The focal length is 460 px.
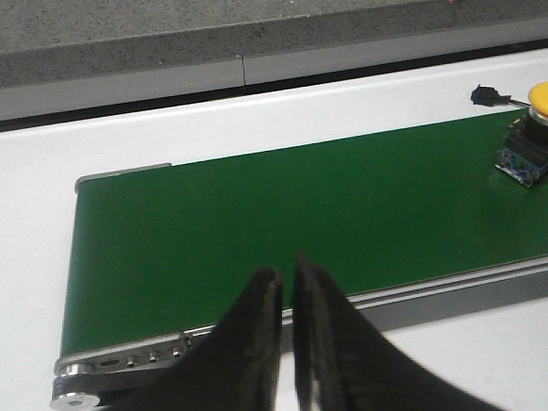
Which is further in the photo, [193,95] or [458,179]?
[193,95]

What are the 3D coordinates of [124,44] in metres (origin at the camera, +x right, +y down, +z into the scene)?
(-0.152, -0.165, 0.475)

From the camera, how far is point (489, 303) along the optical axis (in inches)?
14.28

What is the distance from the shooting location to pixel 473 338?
360 mm

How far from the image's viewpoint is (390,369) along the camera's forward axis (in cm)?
6.9

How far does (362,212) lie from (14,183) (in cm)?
35.6

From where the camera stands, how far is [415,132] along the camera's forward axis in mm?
408

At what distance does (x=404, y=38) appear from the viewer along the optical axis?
54.2 centimetres

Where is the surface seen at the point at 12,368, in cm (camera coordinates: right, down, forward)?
(-19.8, 12.3, 36.3)

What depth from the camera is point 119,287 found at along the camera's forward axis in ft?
1.068

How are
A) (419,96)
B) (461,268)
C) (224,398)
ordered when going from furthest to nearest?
1. (419,96)
2. (461,268)
3. (224,398)

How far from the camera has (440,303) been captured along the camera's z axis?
34.4 cm

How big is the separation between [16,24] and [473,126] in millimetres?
474

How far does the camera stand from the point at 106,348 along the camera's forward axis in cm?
29.8

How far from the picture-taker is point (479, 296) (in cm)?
34.8

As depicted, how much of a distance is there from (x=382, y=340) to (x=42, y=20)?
0.541 m

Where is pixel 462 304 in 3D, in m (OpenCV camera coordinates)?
(0.144, 0.076, 0.355)

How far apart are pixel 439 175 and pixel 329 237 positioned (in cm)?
11.0

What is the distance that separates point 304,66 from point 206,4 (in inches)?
5.15

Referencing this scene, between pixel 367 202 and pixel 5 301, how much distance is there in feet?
1.020

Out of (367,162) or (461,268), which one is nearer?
(461,268)

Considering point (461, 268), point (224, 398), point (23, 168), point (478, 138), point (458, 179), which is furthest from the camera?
point (23, 168)
